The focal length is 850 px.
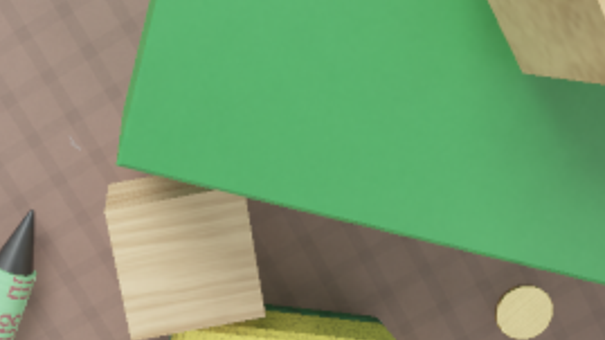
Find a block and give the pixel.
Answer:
(181,255)

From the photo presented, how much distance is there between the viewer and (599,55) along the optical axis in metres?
0.139

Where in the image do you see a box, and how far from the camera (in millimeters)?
(430, 106), 168 millimeters

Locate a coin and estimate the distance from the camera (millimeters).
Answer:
(522, 311), 285 millimeters

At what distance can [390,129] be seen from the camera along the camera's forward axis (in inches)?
6.59

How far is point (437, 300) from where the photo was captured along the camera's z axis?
0.923 ft

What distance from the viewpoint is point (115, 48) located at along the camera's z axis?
0.813 feet

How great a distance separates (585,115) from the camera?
174mm
